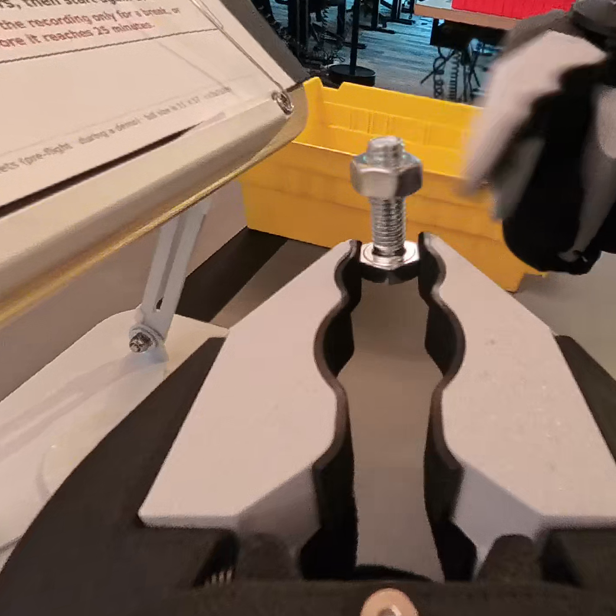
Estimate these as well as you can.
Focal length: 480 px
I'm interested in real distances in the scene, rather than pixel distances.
**How far from pixel (247, 186) is pixel (518, 26)? Say it as you would aloud.**
thirty-one centimetres

**Range to pixel (76, 209)? Say it as you would aloud.**
fourteen centimetres

**Is the separation between pixel (237, 436) and the camera under 12 centimetres? Return a boolean.**
true

